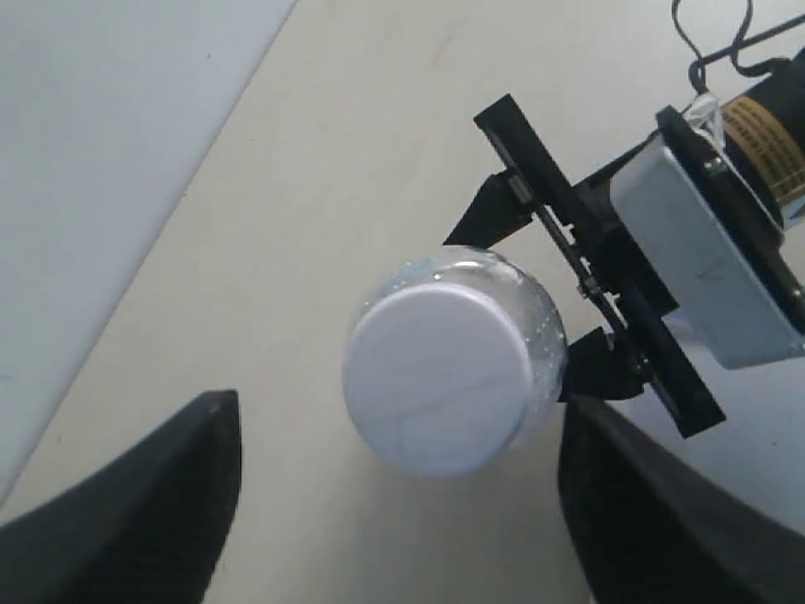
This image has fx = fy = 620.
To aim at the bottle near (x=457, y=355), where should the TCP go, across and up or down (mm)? right: 9, then up: 16
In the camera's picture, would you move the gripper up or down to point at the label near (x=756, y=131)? up
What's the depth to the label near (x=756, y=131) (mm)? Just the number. 228
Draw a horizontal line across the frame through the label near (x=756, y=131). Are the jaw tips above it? no
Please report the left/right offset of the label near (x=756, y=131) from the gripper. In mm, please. right: 128
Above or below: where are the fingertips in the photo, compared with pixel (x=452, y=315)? below
